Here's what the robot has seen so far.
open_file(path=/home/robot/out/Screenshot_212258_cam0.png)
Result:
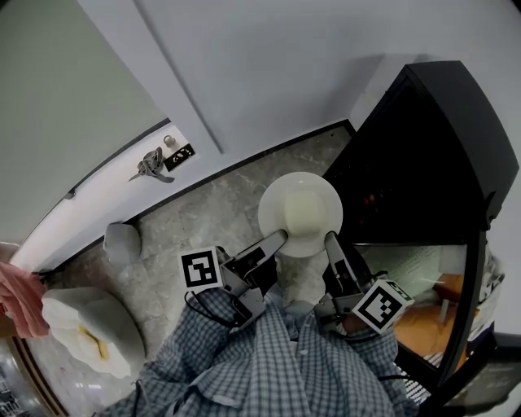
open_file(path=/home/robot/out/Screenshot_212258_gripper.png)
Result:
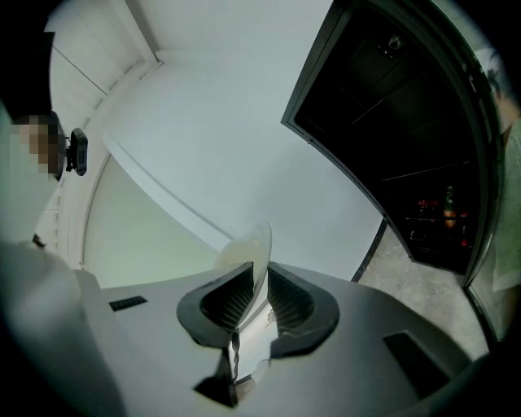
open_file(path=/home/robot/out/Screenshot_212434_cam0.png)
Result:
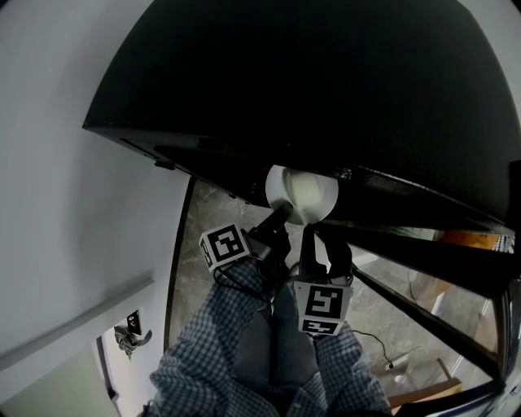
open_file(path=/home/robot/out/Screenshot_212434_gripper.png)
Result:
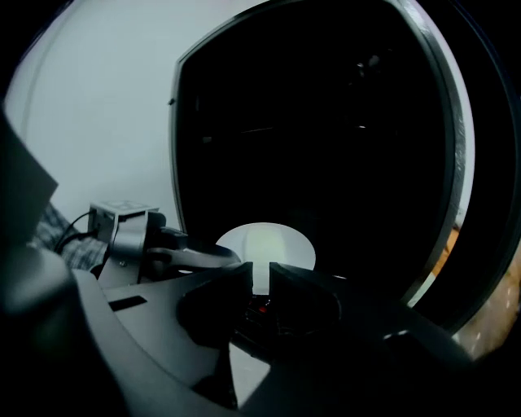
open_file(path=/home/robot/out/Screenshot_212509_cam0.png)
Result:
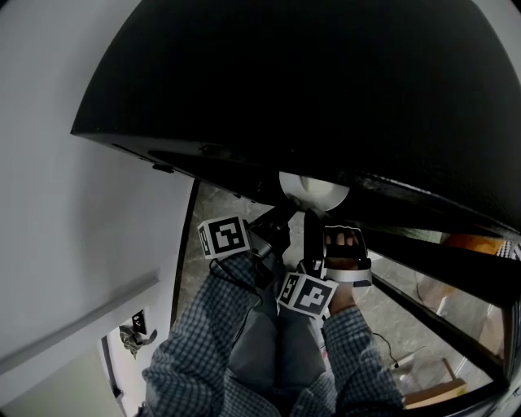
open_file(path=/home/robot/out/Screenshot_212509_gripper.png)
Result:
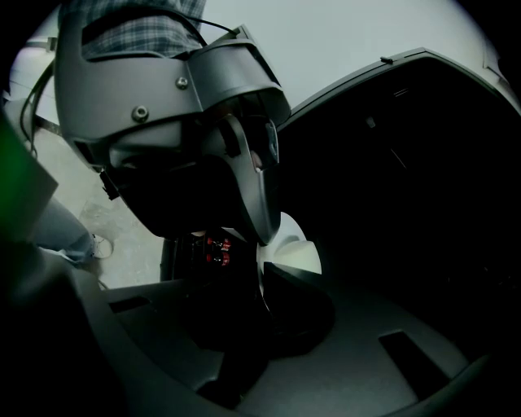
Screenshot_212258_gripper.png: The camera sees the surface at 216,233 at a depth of 62.0 centimetres.
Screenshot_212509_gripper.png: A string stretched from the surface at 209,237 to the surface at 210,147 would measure 46.1 centimetres.
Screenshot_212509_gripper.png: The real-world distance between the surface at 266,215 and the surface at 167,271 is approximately 65.1 centimetres.
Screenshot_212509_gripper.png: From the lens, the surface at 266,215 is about 9.8 centimetres away.
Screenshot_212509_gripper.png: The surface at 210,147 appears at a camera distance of 7.6 centimetres.
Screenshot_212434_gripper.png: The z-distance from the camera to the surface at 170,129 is 16.5 centimetres.
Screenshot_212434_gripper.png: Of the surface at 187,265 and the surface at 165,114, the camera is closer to the surface at 187,265.
